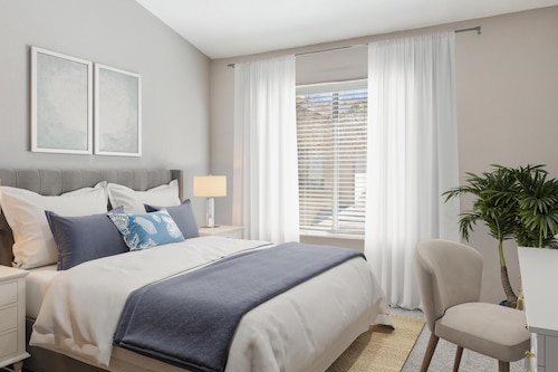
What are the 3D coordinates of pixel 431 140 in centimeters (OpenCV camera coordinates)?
(141, -43, 380)

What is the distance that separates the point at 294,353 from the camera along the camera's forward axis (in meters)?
2.00

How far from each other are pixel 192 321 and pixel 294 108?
2997 millimetres

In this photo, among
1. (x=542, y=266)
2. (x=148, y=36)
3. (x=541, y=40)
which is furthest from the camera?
(x=148, y=36)

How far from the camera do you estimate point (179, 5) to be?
3.99 m

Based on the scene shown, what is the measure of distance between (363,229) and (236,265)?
207 cm

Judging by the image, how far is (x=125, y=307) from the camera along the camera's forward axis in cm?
217

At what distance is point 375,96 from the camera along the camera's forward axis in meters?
4.05

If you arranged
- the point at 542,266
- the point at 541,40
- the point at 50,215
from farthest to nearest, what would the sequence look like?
1. the point at 541,40
2. the point at 50,215
3. the point at 542,266

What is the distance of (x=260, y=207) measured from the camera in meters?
4.67

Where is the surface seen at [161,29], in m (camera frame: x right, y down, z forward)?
(-1.24, -1.64, 4.34)

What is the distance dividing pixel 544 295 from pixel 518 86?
8.70 feet

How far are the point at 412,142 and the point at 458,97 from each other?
566 mm

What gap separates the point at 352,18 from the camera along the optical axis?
12.7 ft

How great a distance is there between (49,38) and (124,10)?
0.85 metres

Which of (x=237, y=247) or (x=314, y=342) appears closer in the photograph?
(x=314, y=342)

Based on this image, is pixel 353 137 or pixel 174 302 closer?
pixel 174 302

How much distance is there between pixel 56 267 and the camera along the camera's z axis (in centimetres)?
290

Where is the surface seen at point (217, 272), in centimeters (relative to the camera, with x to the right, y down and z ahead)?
(-37, 51, 250)

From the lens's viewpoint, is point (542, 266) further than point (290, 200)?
No

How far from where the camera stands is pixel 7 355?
2.51 metres

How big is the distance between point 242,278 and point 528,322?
1.50 meters

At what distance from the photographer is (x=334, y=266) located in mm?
2817
